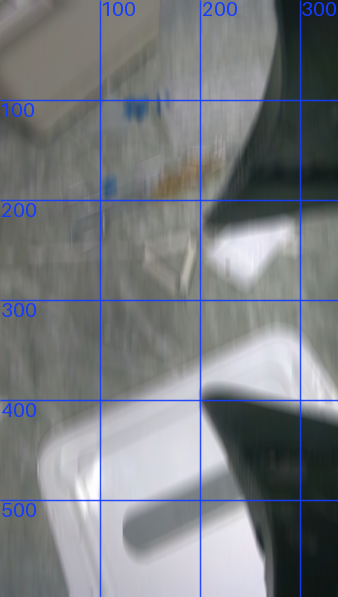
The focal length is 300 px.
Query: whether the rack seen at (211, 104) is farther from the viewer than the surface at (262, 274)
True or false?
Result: True
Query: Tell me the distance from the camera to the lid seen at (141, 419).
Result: 29.5 cm
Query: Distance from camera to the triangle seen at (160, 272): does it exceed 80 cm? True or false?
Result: False
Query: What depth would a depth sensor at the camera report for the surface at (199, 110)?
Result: 41.1 cm
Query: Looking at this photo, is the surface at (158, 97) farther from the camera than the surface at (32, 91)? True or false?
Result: True
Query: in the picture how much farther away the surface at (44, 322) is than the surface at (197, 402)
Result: 5.1 cm
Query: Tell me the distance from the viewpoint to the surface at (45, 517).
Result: 28.8 cm
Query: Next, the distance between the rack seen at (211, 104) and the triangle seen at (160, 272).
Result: 25.5 cm
